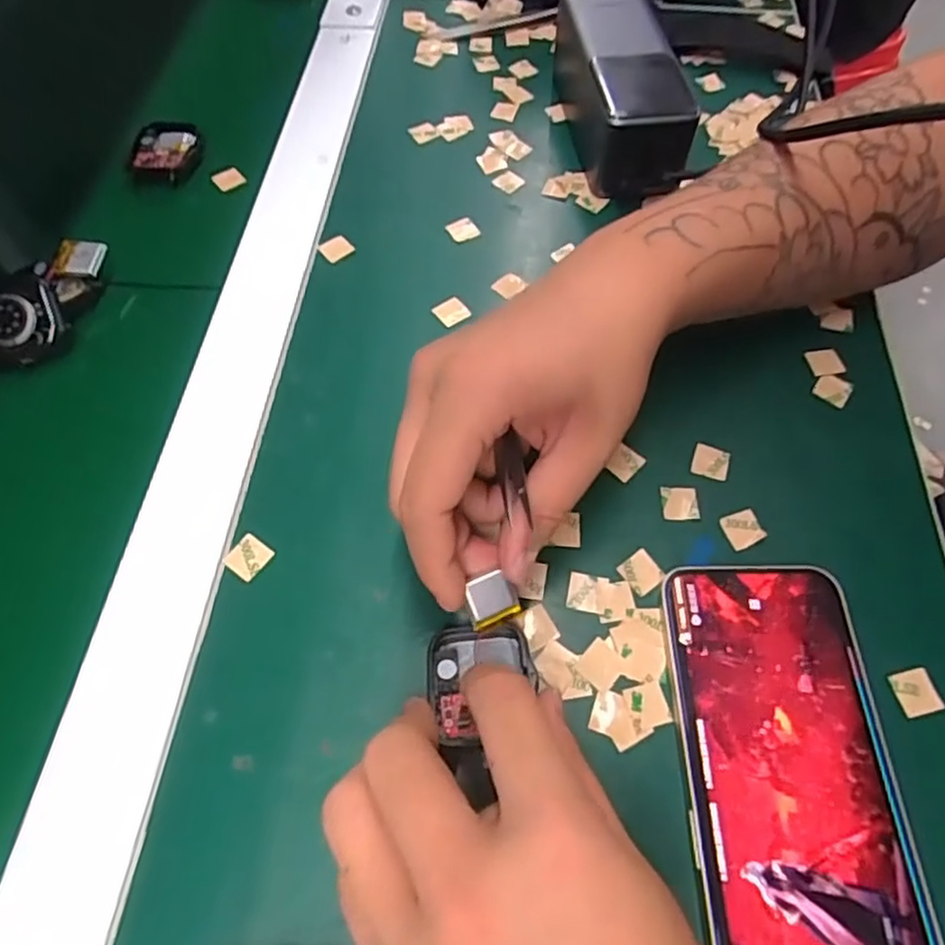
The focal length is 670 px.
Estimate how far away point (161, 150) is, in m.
0.391
